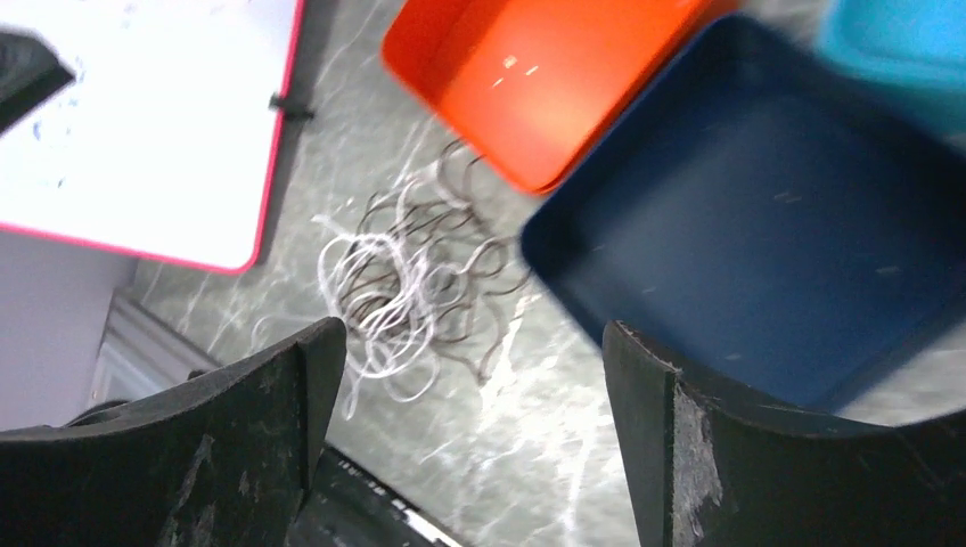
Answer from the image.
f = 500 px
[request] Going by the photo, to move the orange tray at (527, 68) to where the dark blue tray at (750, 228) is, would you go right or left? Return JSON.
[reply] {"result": "right"}
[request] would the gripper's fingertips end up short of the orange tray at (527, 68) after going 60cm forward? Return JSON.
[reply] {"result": false}
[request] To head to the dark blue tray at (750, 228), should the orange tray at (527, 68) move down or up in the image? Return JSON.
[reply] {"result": "down"}
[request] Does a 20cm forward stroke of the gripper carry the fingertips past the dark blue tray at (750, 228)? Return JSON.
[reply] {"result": true}
